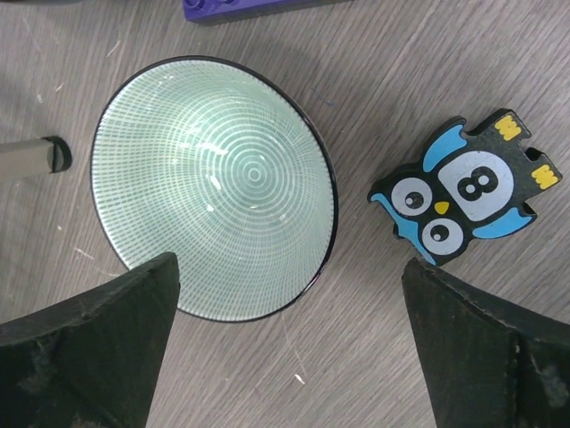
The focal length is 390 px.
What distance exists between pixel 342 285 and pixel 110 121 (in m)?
0.140

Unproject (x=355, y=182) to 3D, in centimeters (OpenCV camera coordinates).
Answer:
(3.6, -1.6, 19.4)

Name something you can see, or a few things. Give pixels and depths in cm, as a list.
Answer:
- ringed bowl (215,187): 20.2 cm
- owl toy (464,192): 16.1 cm

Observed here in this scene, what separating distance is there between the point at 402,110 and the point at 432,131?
0.056ft

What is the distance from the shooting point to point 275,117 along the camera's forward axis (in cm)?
17.2

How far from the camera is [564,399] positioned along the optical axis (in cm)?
5.9

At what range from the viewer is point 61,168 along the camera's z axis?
0.249 metres

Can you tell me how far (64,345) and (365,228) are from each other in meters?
0.151

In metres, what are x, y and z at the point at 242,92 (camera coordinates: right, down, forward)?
(-0.018, -0.051, 0.163)

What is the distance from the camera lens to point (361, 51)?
175 millimetres

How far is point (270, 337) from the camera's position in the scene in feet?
0.789

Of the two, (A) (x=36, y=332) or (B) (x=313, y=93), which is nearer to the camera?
(A) (x=36, y=332)

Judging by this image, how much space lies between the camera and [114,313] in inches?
3.83

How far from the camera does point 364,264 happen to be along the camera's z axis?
0.205 meters

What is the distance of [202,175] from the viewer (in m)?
0.199

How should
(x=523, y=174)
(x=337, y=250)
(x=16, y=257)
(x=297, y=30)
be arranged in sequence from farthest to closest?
(x=16, y=257) → (x=337, y=250) → (x=297, y=30) → (x=523, y=174)

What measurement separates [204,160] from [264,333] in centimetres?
11.5

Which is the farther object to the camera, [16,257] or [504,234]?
[16,257]
